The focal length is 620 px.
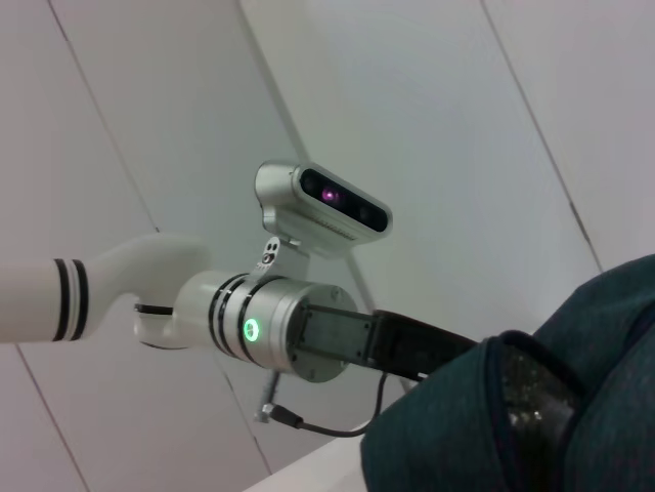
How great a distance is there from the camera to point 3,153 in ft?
4.092

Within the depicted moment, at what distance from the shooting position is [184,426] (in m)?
1.285

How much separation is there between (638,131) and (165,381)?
3.362 ft

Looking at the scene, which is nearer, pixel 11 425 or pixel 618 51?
pixel 618 51

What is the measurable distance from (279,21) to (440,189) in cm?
48.3

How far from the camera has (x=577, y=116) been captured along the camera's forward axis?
573 mm

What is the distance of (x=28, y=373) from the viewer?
118.8cm

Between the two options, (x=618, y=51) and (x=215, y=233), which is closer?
(x=618, y=51)

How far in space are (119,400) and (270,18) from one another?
0.798m

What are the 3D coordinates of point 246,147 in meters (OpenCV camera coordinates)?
(-0.196, -0.224, 1.371)

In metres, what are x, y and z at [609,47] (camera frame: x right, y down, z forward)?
(0.223, -0.163, 0.508)

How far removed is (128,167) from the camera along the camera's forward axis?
1.300 m

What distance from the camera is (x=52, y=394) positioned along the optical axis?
4.006 feet

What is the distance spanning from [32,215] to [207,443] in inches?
23.01

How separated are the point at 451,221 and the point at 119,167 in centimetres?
76.2

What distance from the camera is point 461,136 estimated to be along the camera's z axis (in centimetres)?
75.8

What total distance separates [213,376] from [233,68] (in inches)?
26.26

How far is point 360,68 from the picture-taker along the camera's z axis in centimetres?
91.3

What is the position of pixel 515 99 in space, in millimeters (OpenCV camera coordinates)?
(186, -153, 641)

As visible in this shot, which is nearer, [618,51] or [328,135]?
[618,51]

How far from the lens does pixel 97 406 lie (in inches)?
49.10
